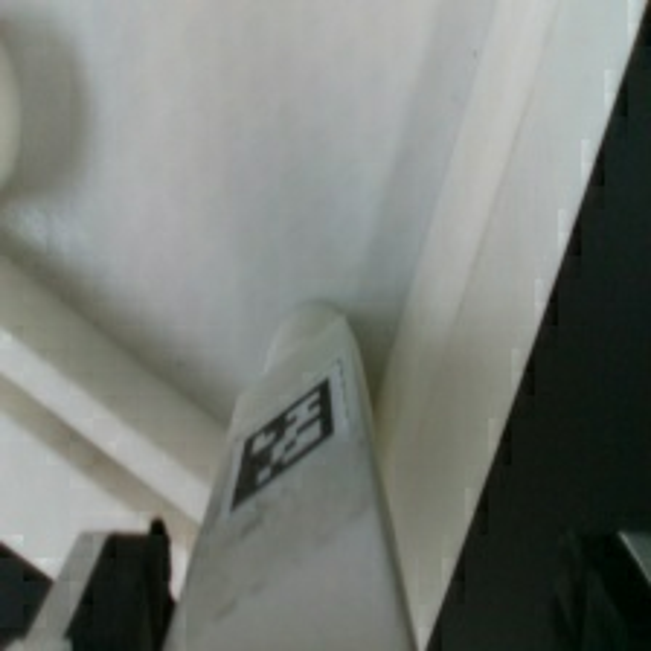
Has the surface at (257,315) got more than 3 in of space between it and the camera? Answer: yes
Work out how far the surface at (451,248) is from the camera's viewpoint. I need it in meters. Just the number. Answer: 0.118
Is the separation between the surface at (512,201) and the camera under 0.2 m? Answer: yes
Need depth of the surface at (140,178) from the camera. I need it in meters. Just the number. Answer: 0.140
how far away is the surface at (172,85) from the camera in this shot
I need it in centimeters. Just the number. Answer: 13.7
